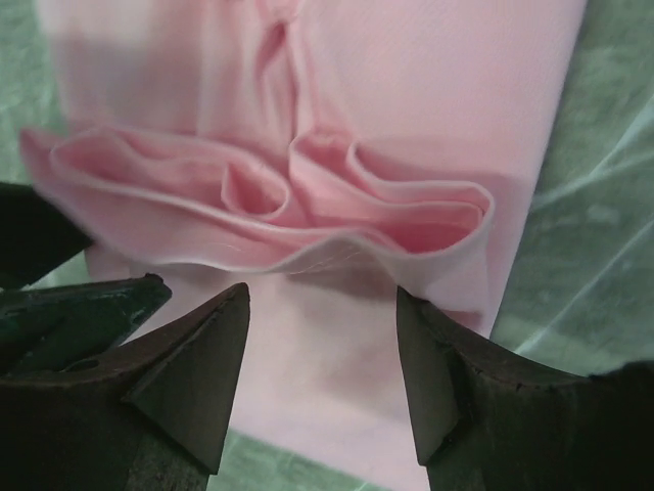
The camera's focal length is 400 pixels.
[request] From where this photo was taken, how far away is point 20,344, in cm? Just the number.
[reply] 13.3
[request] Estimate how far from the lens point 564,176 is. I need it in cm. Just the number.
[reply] 12.3
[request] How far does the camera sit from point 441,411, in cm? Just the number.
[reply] 8.2
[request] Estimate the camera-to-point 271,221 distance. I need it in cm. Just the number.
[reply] 15.3
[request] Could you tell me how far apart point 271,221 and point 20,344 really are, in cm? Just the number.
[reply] 9.4
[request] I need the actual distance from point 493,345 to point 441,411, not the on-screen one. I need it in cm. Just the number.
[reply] 1.9
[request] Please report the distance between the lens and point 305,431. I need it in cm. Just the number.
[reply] 20.9
